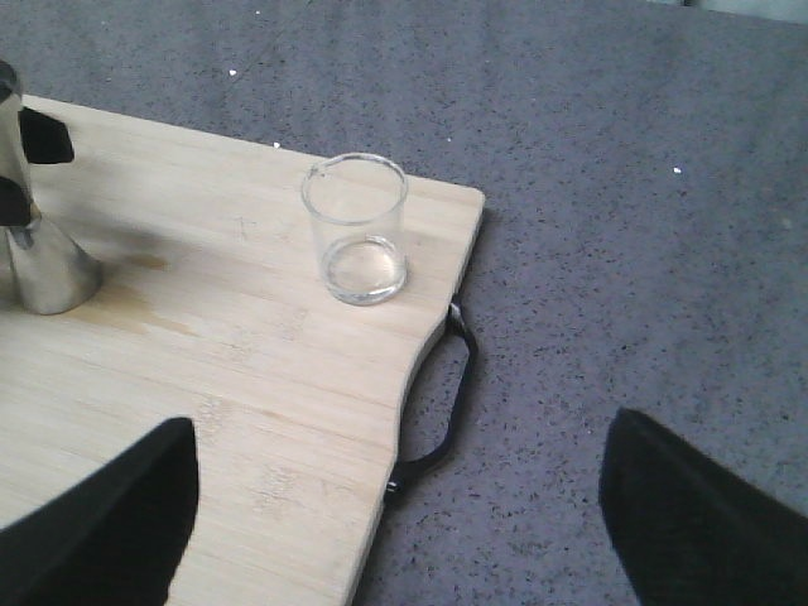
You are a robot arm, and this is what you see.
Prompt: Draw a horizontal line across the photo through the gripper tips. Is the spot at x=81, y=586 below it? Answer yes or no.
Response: yes

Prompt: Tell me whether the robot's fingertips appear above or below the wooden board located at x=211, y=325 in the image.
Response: below

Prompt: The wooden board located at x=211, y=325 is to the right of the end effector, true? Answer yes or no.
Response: no

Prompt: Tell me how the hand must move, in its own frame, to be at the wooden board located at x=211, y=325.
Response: 0.095 m left, 0.052 m down, 0.182 m forward

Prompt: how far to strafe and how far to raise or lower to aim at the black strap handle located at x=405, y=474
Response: 0.000 m left, 0.092 m down

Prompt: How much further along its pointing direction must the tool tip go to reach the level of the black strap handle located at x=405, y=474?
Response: approximately 0.116 m

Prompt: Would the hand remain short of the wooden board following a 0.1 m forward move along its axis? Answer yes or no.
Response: yes

